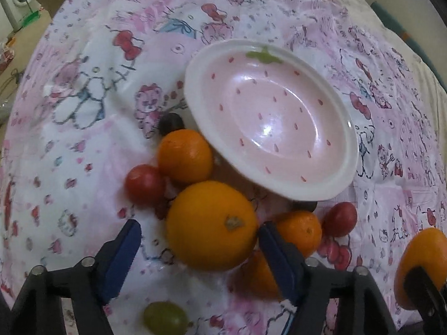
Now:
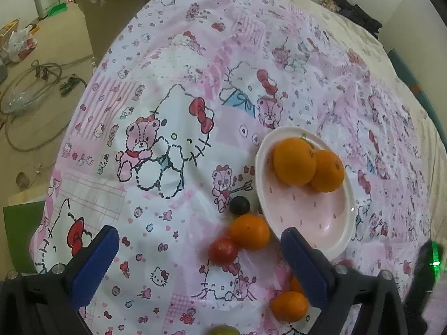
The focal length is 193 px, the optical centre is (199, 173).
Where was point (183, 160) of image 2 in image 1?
[105, 90]
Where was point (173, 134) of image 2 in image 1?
[95, 68]
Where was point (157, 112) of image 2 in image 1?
[81, 53]
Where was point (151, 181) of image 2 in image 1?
[67, 114]
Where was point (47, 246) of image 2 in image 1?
out of view
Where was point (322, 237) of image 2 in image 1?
[314, 168]
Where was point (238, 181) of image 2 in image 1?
[171, 99]
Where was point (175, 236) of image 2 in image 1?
[87, 170]
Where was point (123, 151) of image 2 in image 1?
[48, 96]
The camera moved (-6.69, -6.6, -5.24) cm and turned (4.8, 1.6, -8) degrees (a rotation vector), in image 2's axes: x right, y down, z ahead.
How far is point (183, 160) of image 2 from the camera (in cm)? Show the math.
Same point in image 1: (105, 90)
Lens distortion: too large to triangulate
Estimated depth ≈ 21.0 cm
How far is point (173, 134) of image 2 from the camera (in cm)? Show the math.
Same point in image 1: (95, 68)
Lens distortion: too large to triangulate
Estimated depth ≈ 21.1 cm
